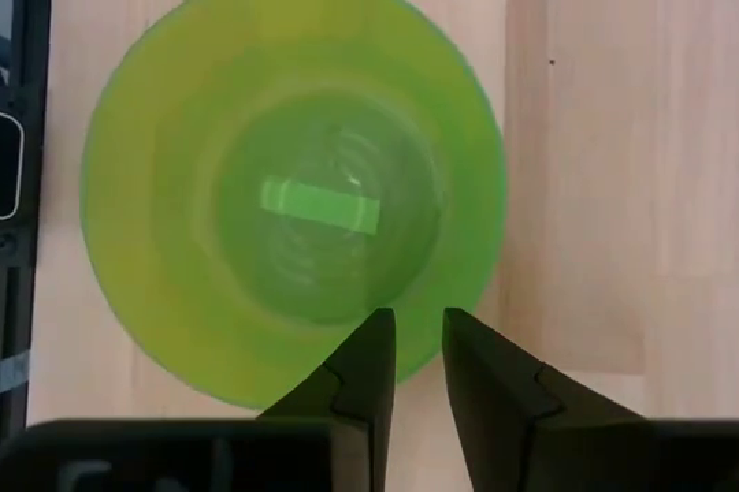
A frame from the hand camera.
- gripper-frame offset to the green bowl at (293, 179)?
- left by 4.4 cm / up by 2.2 cm / forward by 6.6 cm
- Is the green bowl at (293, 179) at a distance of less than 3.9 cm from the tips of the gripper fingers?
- no
